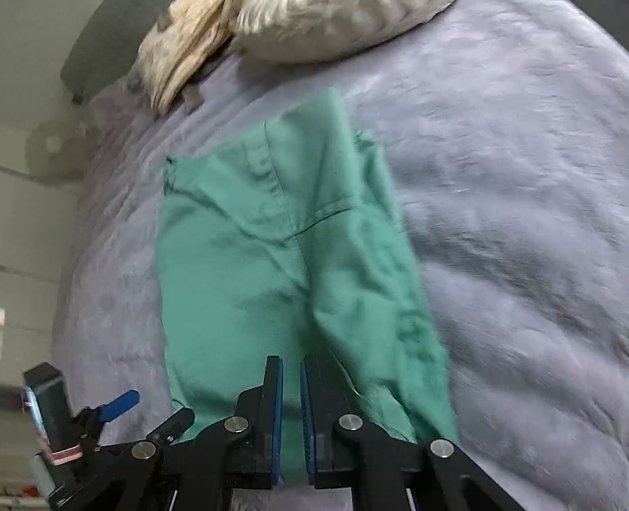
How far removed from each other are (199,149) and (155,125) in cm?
33.8

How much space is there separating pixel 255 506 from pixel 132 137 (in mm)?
967

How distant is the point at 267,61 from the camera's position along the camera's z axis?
0.42 m

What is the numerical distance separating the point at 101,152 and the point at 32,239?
34.82 inches

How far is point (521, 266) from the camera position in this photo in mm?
165

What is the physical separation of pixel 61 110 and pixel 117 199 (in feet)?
4.71

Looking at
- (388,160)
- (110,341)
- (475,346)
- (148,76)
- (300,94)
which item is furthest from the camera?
(148,76)

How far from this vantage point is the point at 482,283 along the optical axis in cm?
17.8

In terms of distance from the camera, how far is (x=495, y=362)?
0.523 ft

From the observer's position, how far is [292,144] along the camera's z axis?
0.893ft

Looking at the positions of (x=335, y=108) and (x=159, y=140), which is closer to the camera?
(x=335, y=108)

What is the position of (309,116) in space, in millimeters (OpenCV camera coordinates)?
(-3, -133, 266)

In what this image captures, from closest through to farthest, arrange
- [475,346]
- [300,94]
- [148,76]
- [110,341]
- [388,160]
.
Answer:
[475,346]
[388,160]
[300,94]
[110,341]
[148,76]

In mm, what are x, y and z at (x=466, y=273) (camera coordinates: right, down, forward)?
(103, 10, 185)

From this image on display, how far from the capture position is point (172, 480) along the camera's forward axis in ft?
0.17

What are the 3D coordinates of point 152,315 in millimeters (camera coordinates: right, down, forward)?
(-248, 89, 406)

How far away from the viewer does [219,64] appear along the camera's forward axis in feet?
1.77

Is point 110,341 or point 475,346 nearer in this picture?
point 475,346

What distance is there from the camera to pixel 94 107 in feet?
3.65

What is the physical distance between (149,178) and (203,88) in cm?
21.8

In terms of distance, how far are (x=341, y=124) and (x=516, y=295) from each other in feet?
0.63

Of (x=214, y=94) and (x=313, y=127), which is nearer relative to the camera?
(x=313, y=127)

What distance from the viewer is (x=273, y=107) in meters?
0.35
